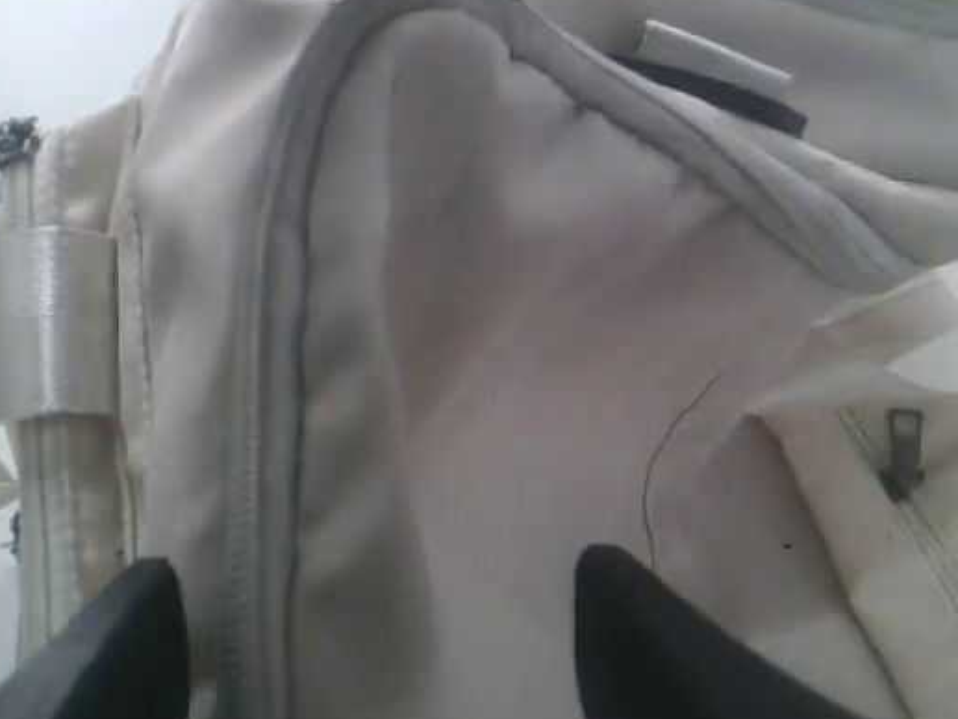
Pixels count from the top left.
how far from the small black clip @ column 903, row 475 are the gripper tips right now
~283 millimetres

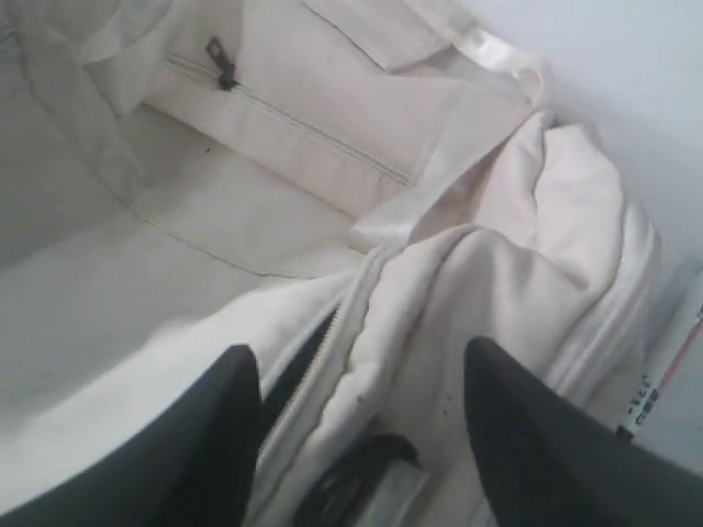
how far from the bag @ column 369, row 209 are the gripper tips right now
~197 millimetres

